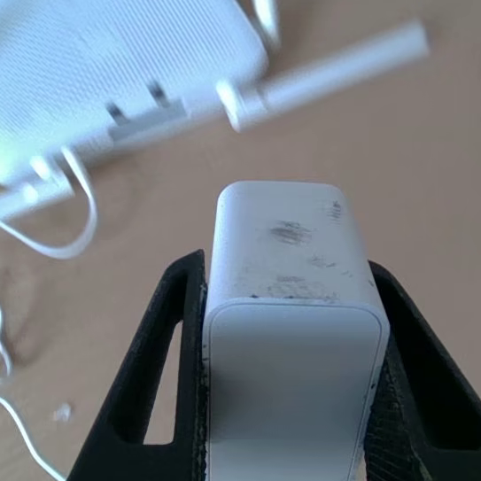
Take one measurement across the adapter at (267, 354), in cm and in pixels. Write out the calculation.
Actual span ≈ 3.0 cm
Edges: (205, 354), (384, 354)
Apparent span = 384 − 205 = 179 px
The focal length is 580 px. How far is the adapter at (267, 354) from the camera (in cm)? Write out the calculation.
Distance = focal length × actual span / apparent span = 580 × 3.0 / 179 = 9.7 cm
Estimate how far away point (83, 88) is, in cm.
38.4
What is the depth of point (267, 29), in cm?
43.7
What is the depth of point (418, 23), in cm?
47.6
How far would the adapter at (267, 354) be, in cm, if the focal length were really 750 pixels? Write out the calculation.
Distance = focal length × actual span / apparent span = 750 × 3.0 / 179 = 12.6 cm
